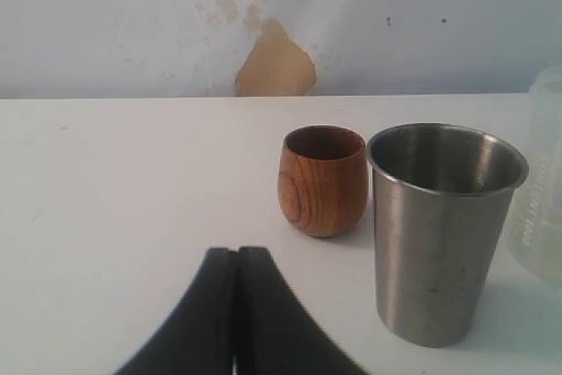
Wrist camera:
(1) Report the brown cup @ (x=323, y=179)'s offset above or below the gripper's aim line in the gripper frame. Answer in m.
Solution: down 0.103
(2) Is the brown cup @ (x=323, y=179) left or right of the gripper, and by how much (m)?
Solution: right 0.070
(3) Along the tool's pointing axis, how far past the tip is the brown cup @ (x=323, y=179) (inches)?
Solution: 10.5
